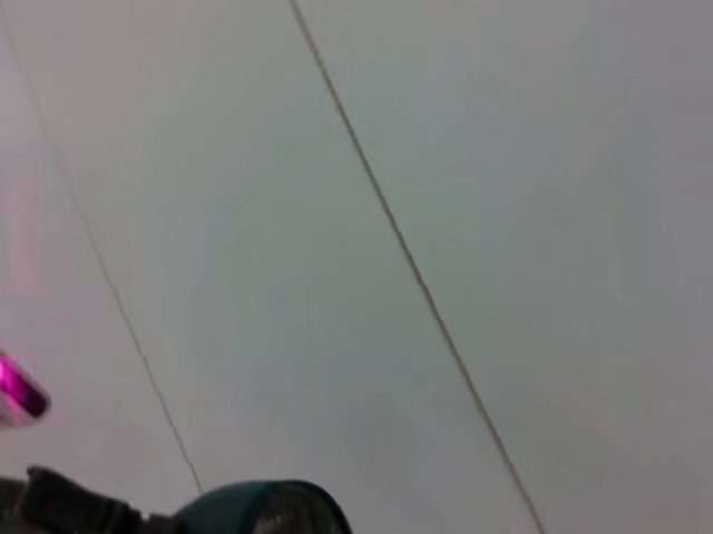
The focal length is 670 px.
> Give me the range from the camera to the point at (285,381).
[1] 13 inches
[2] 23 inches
2
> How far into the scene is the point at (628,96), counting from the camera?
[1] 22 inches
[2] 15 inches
2
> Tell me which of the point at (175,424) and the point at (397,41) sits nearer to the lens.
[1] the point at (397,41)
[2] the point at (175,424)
1
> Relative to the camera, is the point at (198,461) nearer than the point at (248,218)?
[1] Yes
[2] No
2
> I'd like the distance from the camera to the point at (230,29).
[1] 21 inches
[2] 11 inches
1
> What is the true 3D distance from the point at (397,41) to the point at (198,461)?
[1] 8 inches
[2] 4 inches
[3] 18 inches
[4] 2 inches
3
